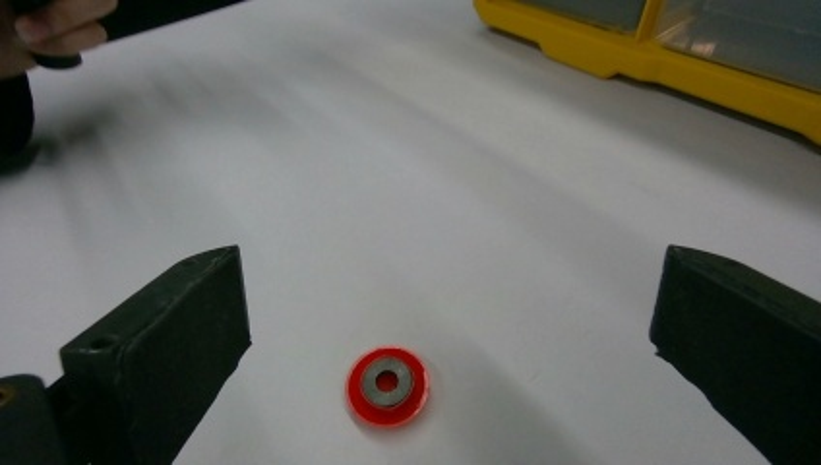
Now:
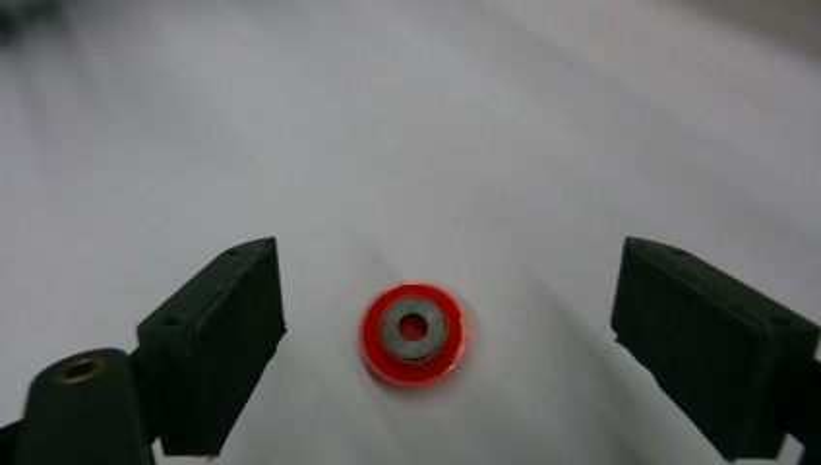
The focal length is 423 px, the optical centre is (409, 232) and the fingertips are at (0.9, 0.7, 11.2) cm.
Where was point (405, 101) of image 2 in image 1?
[379, 202]
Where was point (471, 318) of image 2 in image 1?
[432, 373]
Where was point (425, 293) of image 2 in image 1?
[396, 354]
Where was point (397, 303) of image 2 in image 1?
[375, 362]
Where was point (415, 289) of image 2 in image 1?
[388, 352]
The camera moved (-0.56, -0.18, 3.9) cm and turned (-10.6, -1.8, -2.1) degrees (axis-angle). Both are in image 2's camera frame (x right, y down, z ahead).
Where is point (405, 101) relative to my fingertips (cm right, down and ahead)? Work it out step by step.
In image 1: (379, 202)
Lens distortion: small
Corrected for the turn = (379, 202) rotated by (10.6, 1.8, 2.1) degrees = (394, 121)
Disparity in y = 121 - 101 = 20 px
Pixels from centre = 121 - 232 = -111 px
Depth = (focal length · move down - pixels from centre · move ahead) / disparity = (423 · (-0.18) - (-111) · 3.9) / 20 = (-76.14 - (-432.9)) / 20 = 356.76 / 20 = 17.8 cm
Right of the camera = (x - centre x) · depth / focal length = (405 - 409) · 17.8 / 423 = -0.2 cm
Down from the camera = (y - centre y) · depth / focal length = (101 - 232) · 17.8 / 423 = -5.5 cm
Offset = (right, down, depth) - fingertips = (-0.2, -5.5, 17.8) - (0.9, 0.7, 11.2) = (-1.1, -6.2, 6.6) cm
Between the fingers? no
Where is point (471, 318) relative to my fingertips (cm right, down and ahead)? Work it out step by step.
In image 1: (432, 373)
Lens distortion: small
Corrected for the turn = (432, 373) rotated by (10.6, 1.8, 2.1) degrees = (441, 291)
Disparity in x = 441 - 471 = -30 px
Pixels from centre = 441 - 409 = 32 px
Depth = (focal length · move right - pixels from centre · move ahead) / disparity = (423 · (-0.56) - 32 · 3.9) / (-30) = (-236.88 - 124.8) / (-30) = -361.68 / (-30) = 12.1 cm
Right of the camera = (x - centre x) · depth / focal length = (471 - 409) · 12.1 / 423 = 1.8 cm
Down from the camera = (y - centre y) · depth / focal length = (318 - 232) · 12.1 / 423 = 2.5 cm
Offset = (right, down, depth) - fingertips = (1.8, 2.5, 12.1) - (0.9, 0.7, 11.2) = (0.9, 1.8, 0.9) cm
Between the fingers? no
